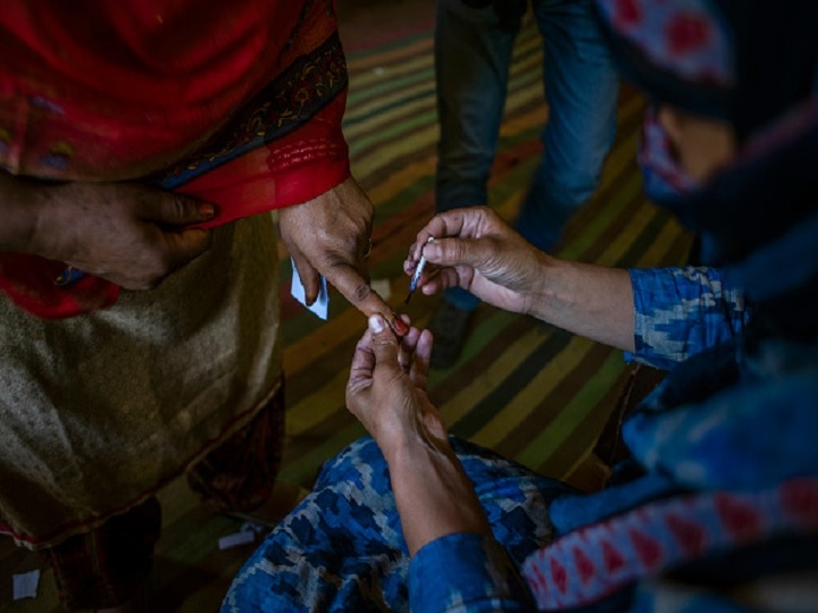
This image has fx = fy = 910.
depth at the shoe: 1.82 m
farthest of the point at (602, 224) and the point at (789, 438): the point at (602, 224)
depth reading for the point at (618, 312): 1.12 m
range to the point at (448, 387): 1.77 m
